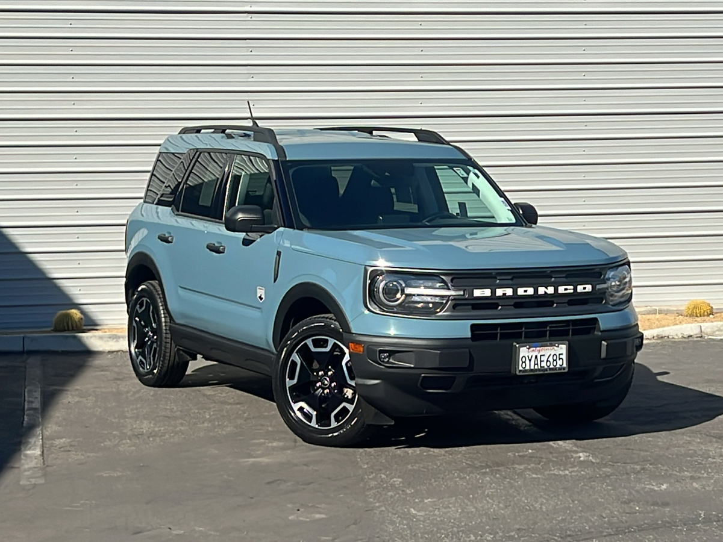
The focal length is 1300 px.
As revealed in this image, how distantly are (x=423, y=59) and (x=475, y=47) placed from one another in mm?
587

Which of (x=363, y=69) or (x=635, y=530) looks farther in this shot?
(x=363, y=69)

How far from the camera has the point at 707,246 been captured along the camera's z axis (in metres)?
14.6

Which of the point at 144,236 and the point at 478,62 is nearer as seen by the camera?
the point at 144,236

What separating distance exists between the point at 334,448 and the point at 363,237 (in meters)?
1.29

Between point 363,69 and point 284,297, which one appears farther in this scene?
point 363,69

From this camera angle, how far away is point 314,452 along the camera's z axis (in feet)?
25.1

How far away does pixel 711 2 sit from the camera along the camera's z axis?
46.9 ft

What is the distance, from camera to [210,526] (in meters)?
6.15

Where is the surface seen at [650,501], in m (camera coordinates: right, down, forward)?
(1.43, 1.14, 6.39)

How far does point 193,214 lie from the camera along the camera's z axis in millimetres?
9632

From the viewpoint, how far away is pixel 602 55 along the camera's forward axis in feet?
46.5

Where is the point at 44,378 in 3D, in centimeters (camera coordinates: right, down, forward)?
(-259, 88, 1070)

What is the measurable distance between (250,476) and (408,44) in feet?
25.0

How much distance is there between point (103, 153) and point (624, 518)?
8.59m

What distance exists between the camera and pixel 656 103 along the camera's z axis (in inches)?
563

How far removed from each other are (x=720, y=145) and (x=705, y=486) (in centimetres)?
847

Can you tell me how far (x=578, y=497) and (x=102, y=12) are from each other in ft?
28.1

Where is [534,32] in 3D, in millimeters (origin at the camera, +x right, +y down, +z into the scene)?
(1878, -2585, 14032)

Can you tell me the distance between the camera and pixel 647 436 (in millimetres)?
7985

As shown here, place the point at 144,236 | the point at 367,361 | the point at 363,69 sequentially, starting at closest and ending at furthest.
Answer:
the point at 367,361 → the point at 144,236 → the point at 363,69

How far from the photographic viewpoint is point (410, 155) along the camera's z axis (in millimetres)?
9127

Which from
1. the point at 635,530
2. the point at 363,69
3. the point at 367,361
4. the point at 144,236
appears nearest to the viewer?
the point at 635,530
